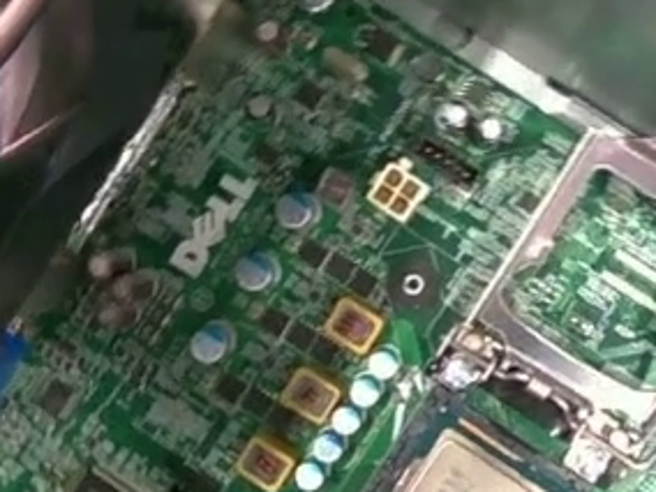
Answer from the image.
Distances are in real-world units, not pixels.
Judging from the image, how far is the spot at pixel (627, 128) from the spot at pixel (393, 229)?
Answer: Roughly 2.3 inches in a straight line.
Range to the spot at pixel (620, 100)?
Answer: 7.5 inches or so.
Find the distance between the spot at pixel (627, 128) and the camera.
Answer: I'd estimate 8.1 inches.
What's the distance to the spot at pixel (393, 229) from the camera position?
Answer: Maybe 8.3 inches.
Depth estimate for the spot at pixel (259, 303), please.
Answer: Looks like 8.4 inches.
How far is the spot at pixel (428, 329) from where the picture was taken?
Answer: It's roughly 8.2 inches from the lens.
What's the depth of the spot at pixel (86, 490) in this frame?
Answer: The spot at pixel (86, 490) sits about 8.5 inches away.
